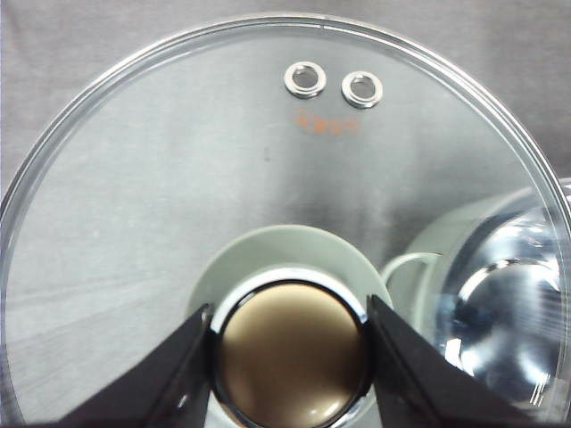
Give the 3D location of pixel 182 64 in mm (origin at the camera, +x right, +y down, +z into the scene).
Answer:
(-129, -168, 458)

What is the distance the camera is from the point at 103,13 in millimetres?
467

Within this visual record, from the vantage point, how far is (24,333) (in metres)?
0.400

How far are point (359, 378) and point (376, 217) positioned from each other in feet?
1.164

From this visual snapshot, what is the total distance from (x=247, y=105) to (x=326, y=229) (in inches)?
6.44

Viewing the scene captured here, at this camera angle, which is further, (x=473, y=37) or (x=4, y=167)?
(x=473, y=37)

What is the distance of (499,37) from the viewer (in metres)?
0.469

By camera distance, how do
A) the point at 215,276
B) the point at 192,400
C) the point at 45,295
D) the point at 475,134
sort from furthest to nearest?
the point at 475,134 > the point at 45,295 > the point at 215,276 > the point at 192,400

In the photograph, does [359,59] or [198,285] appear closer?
[198,285]

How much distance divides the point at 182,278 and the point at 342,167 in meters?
0.204

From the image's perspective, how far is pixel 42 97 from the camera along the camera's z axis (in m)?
0.447

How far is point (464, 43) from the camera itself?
466mm

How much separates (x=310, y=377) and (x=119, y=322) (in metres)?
0.375

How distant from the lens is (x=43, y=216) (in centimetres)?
42.3

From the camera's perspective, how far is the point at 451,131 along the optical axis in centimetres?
44.6

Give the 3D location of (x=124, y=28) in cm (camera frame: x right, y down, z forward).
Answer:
(-19.6, -21.1, 46.4)

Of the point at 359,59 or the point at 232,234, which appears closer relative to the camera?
the point at 232,234

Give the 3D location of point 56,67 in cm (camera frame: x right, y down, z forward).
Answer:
(-26.8, -16.3, 45.4)

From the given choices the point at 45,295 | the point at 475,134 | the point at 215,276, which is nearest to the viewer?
the point at 215,276

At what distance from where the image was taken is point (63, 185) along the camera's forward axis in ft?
1.408

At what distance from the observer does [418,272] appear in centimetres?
29.6

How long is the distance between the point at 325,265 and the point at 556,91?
0.468m
